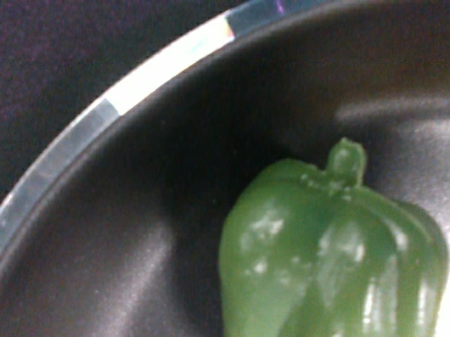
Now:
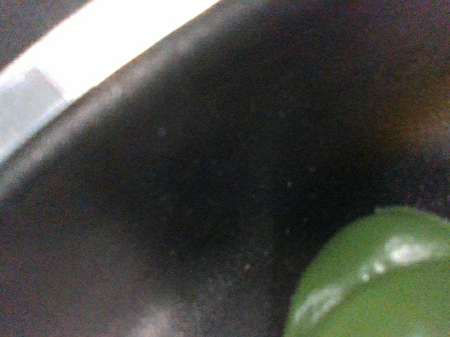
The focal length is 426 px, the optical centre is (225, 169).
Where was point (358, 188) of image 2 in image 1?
[276, 153]
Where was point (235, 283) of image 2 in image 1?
[207, 210]
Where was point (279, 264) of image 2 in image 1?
[233, 200]
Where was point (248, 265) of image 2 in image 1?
[214, 200]
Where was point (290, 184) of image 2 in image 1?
[235, 152]
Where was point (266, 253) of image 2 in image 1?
[224, 193]
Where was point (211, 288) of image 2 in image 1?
[194, 214]
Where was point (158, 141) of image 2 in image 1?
[162, 127]
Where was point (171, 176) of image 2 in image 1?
[168, 145]
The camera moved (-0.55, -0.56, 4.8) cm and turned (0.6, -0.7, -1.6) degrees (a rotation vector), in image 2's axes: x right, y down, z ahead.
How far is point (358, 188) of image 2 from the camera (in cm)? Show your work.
Match in image 1: (276, 153)
Lens distortion: small
Corrected for the turn = (276, 153) rotated by (-0.6, 0.7, 1.6) degrees = (282, 159)
Parallax in x = 282 - 358 = -76 px
Pixels from centre = 282 - 225 = 57 px
Depth = (focal length * move right - pixels from centre * move ahead) / parallax = (426 * (-0.55) - 57 * 4.8) / (-76) = (-234.3 - 273.6) / (-76) = -507.9 / (-76) = 6.7 cm
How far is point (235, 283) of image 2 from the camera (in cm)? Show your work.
Match in image 1: (207, 210)
Lens distortion: small
Corrected for the turn = (207, 210) rotated by (-0.6, 0.7, 1.6) degrees = (211, 214)
Parallax in y = 214 - 283 = -69 px
Pixels from centre = 214 - 169 = 45 px
Depth = (focal length * move down - pixels from centre * move ahead) / parallax = (426 * (-0.56) - 45 * 4.8) / (-69) = (-238.56 - 216) / (-69) = -454.56 / (-69) = 6.6 cm
